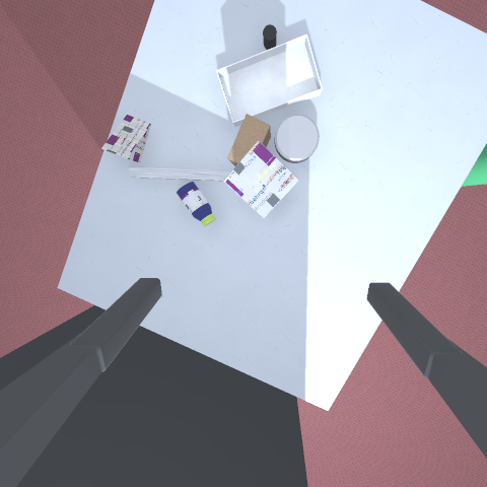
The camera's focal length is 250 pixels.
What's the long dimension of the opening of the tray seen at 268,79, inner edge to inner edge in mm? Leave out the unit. 175
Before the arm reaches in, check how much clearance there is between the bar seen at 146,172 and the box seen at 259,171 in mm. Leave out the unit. 21
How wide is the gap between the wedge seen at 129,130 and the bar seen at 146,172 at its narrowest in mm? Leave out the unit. 10
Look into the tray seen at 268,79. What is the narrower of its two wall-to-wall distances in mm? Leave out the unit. 95
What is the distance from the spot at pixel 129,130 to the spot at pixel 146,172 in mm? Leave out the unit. 87
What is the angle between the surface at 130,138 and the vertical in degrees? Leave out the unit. 61
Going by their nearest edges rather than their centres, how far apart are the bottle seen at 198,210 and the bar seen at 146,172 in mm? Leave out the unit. 8
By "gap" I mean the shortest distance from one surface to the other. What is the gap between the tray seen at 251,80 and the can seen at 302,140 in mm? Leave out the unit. 26
